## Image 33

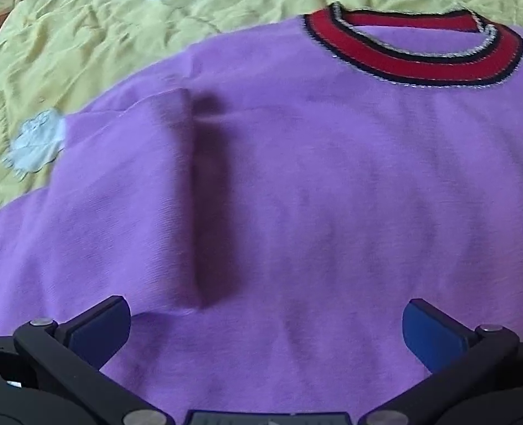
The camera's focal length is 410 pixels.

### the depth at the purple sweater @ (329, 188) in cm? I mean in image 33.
It's about 23.2 cm away.

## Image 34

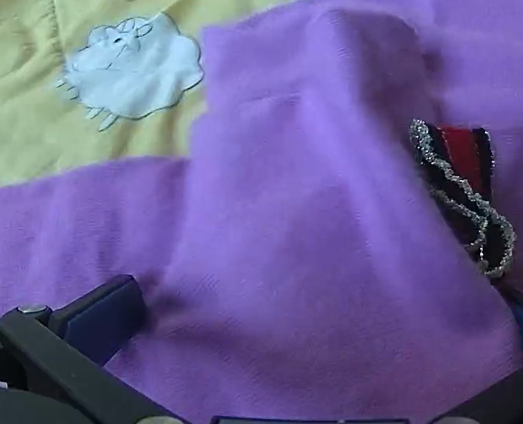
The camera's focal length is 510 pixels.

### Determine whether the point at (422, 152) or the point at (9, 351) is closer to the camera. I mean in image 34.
Should be the point at (9, 351).

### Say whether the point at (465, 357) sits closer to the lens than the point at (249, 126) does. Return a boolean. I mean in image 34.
True

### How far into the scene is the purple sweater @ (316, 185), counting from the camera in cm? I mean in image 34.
Close to 14.3 cm.

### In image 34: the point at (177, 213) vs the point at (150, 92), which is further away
I think the point at (150, 92).

